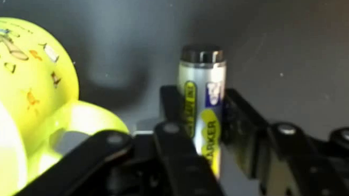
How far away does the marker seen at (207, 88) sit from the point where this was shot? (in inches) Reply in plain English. Looks like 6.4 inches.
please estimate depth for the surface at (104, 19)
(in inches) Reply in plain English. It's about 8.4 inches away.
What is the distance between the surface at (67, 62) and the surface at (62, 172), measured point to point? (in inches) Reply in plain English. Close to 4.8 inches.
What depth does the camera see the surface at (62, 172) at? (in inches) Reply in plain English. It's 4.0 inches away.
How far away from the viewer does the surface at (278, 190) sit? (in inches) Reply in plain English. Estimated at 4.5 inches.
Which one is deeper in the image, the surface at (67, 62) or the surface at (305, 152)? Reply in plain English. The surface at (67, 62) is further away.
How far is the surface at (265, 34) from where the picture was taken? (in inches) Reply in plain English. 8.6 inches, roughly.
